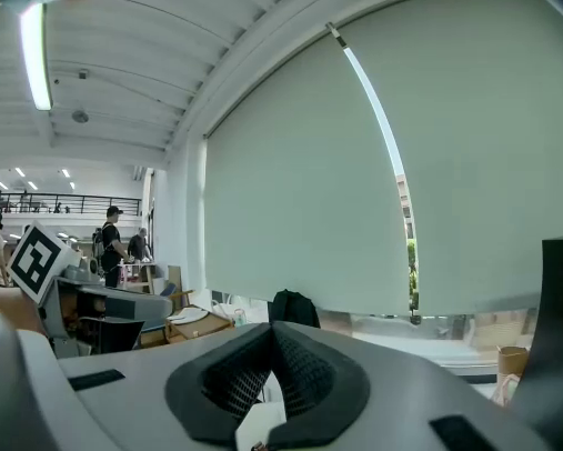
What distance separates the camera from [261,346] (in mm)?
82

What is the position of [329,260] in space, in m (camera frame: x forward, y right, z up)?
(0.853, 0.251, -0.181)

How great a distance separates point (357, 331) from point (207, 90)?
262.5cm

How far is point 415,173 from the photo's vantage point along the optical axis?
588mm

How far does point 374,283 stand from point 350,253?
0.18 meters

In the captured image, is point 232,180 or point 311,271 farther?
point 232,180

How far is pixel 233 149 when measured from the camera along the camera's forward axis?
1.46 meters

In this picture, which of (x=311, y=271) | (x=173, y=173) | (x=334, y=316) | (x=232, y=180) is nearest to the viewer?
(x=311, y=271)

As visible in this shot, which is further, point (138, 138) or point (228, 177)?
point (138, 138)

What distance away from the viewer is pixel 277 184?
110.3cm

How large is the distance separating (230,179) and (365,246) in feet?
4.02

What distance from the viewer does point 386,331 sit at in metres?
1.00

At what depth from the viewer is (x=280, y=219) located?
107.0 centimetres

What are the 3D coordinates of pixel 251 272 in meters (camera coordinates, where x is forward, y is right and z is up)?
(1.217, -0.225, -0.353)

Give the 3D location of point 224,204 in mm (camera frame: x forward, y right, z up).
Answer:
(1491, -516, 192)

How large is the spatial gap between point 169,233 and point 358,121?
2.48 metres

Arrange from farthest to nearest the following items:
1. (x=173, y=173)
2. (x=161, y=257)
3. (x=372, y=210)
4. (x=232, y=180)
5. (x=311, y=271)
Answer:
(x=161, y=257) > (x=173, y=173) > (x=232, y=180) > (x=311, y=271) > (x=372, y=210)

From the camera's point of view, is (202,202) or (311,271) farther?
(202,202)

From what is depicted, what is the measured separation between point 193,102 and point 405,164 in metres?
2.17

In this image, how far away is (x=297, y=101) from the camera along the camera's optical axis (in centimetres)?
102.1

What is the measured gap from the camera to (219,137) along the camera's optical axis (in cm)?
166.3

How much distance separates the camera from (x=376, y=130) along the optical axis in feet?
2.31

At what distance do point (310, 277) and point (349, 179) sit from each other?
56.1 cm
